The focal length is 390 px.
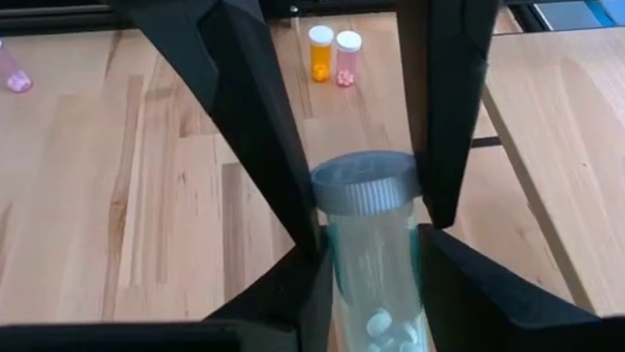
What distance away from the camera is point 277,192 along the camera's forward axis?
3.47 inches

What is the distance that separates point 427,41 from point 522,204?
349mm

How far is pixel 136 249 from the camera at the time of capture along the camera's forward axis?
351mm

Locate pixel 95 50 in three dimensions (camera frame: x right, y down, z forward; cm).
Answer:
(-25.8, -14.9, 48.0)

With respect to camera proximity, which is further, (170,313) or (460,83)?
(170,313)

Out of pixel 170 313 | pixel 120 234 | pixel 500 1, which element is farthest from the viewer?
pixel 120 234

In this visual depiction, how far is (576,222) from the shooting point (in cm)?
20.2

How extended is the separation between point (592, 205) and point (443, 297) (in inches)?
7.13

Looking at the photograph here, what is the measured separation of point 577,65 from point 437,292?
26.5 cm

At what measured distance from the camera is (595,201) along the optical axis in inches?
8.18

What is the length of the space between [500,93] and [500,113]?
0.017 metres

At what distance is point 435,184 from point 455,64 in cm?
2.9

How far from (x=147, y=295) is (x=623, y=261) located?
334 mm

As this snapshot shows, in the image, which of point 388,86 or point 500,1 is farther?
point 388,86

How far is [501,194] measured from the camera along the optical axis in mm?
375

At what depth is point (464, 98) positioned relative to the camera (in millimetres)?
83

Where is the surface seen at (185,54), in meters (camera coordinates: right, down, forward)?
(-0.024, -0.023, 0.074)

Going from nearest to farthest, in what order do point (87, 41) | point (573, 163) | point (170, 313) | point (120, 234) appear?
1. point (573, 163)
2. point (170, 313)
3. point (120, 234)
4. point (87, 41)

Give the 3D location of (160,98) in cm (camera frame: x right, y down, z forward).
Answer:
(-16.7, -8.5, 44.2)

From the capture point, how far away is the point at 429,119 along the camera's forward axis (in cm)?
8.6

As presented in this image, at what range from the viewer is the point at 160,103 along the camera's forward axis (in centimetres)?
43.8

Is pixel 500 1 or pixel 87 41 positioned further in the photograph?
pixel 87 41

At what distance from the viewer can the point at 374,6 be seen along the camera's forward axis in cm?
51.8
